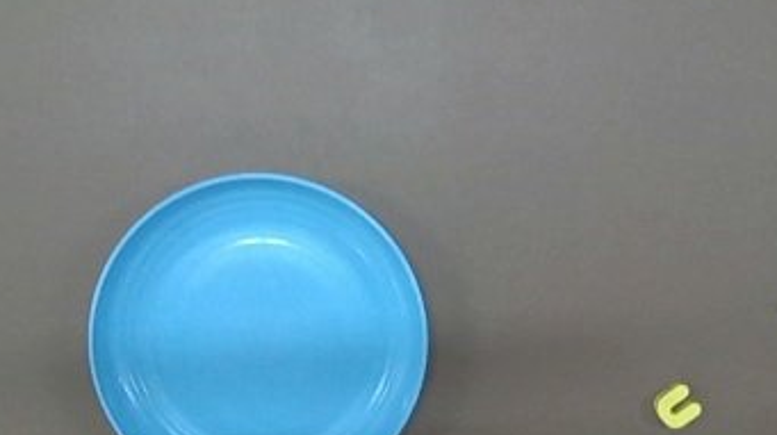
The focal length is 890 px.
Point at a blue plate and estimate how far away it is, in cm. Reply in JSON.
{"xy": [260, 340], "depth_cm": 53.2}
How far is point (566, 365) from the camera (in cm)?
54.6
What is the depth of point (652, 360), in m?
0.548
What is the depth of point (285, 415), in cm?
53.5
